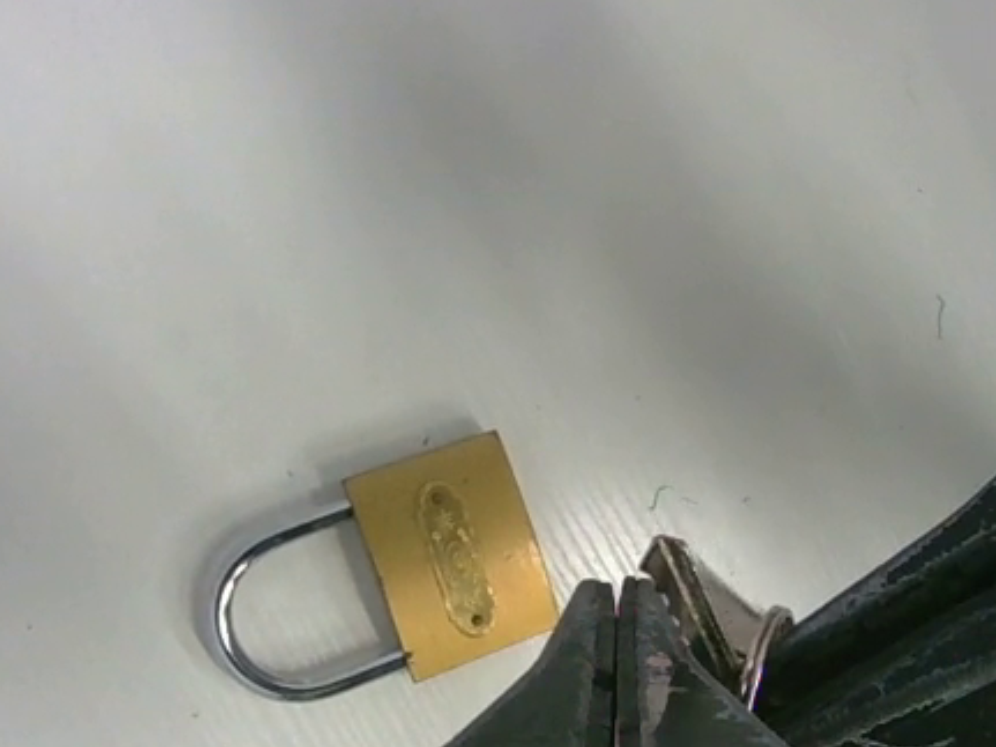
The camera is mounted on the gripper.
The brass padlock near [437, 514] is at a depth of 30.4 centimetres.
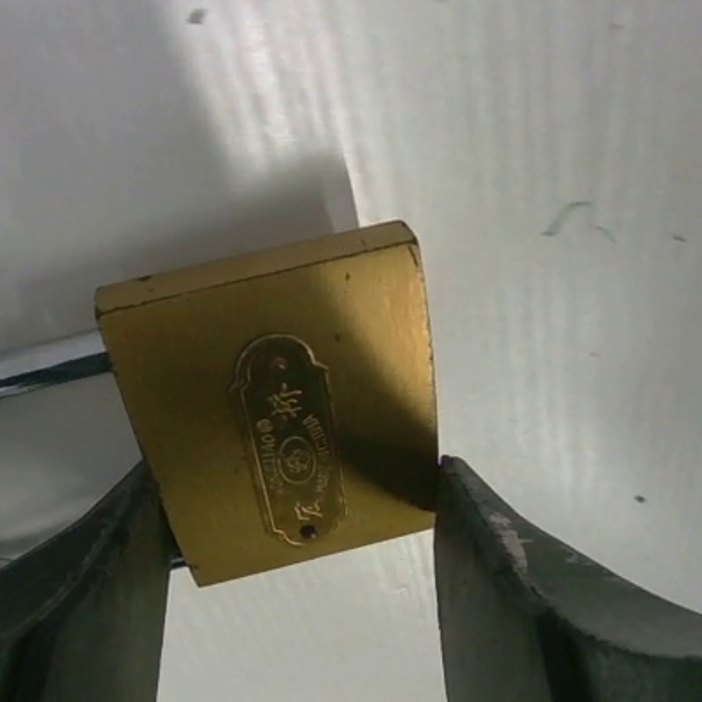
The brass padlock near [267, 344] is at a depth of 11.7 centimetres.
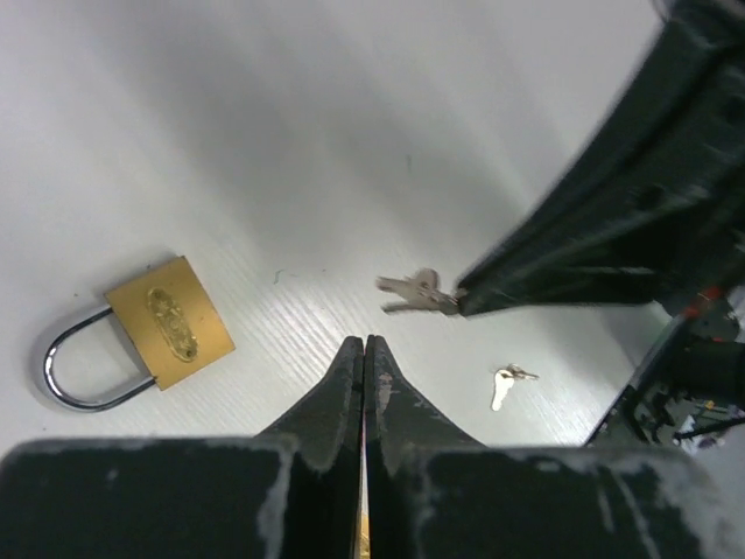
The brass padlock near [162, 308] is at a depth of 29.5 centimetres.
